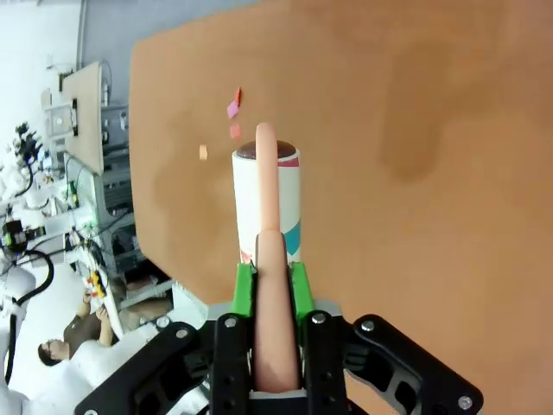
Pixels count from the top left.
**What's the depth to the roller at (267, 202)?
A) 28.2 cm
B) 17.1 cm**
B) 17.1 cm

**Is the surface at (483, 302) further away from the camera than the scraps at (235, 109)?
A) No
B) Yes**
A) No

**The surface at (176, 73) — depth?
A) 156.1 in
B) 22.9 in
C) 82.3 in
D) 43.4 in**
B) 22.9 in

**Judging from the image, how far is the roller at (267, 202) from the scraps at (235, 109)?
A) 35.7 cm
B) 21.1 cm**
A) 35.7 cm

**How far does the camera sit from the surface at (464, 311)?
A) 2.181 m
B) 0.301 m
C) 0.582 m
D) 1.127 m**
B) 0.301 m

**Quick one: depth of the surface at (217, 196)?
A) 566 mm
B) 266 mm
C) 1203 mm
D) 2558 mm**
A) 566 mm

